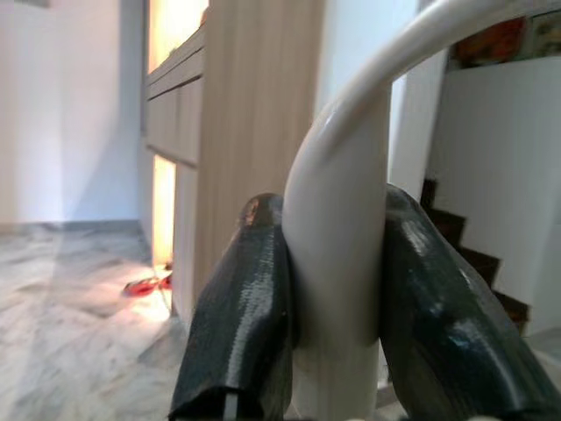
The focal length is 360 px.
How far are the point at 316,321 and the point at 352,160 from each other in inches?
1.32

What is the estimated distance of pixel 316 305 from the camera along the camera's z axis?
71 mm

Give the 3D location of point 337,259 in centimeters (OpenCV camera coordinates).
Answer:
(1.1, 1.0, 6.7)

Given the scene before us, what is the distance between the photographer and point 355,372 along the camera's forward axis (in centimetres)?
7.9

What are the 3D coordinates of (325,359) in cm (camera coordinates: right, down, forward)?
(1.0, 3.3, 7.6)

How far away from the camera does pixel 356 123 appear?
0.062 m

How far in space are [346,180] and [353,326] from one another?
3.1cm

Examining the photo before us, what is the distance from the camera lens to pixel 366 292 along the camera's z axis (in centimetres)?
7.0

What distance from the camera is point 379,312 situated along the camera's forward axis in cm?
7.3

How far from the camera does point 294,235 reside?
6.8 cm

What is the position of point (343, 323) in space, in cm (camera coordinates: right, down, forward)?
(1.3, 2.4, 7.2)

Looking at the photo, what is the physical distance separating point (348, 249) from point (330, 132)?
2.2 centimetres

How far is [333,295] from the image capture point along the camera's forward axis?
0.229ft

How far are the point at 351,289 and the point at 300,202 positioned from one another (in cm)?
2.0

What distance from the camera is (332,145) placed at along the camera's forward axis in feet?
0.208

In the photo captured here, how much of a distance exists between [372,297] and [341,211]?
0.066ft

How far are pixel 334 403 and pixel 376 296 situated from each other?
31mm

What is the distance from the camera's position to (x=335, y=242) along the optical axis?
0.066m
